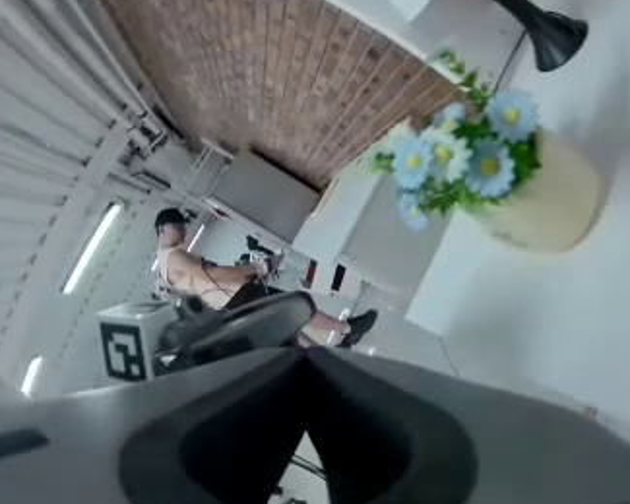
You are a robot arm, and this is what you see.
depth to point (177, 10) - 0.985 meters
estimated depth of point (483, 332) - 0.270 meters
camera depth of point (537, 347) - 0.207 meters
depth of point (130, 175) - 3.218 meters
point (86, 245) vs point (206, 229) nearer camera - Point (86, 245)
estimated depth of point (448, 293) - 0.345 meters
